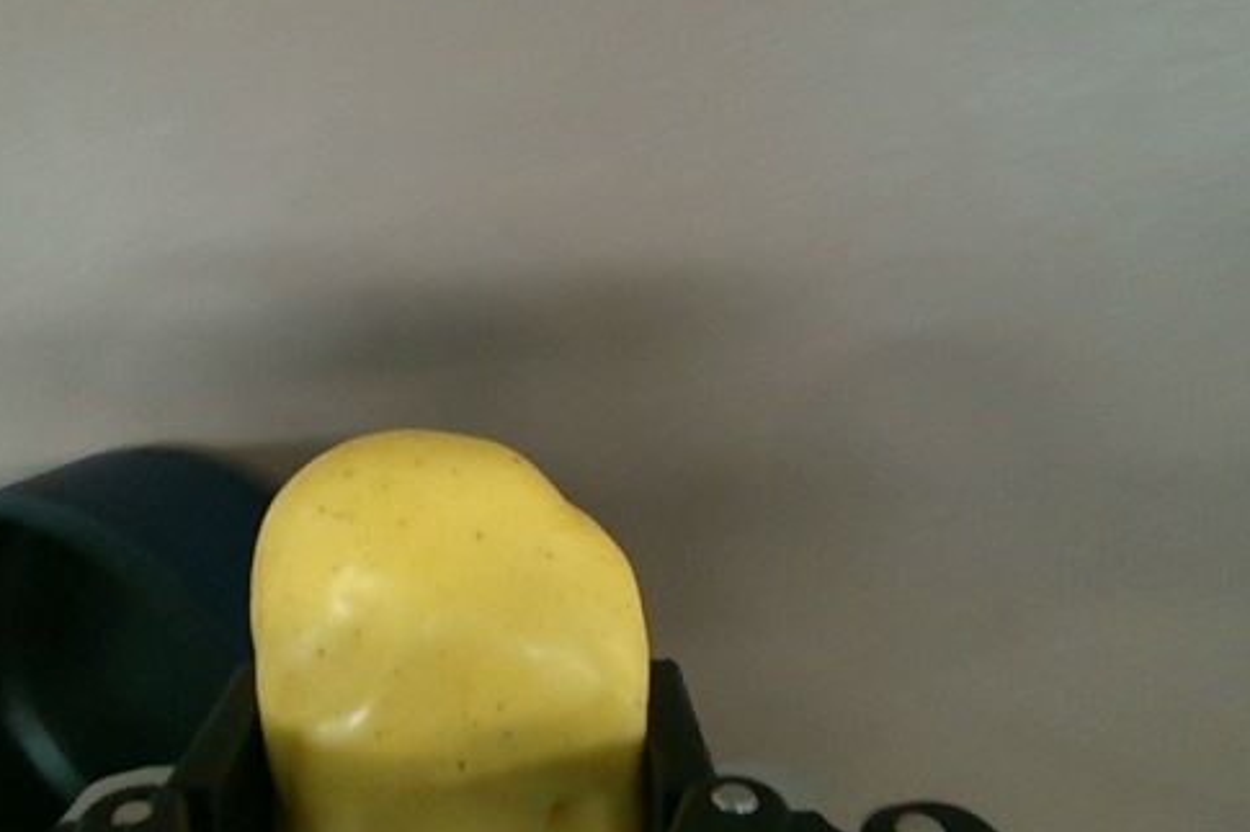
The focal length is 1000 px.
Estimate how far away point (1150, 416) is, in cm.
26.5
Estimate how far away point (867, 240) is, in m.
0.276
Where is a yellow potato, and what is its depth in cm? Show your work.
Location: (452, 642)
Endpoints: (259, 694), (645, 694)
Size in the image = 645 − 259 = 386 px
Physical size ≈ 5.2 cm
Depth = focal length × physical size / size in the image = 1000 × 5.2 / 386 = 13.5 cm
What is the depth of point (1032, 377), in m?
0.271
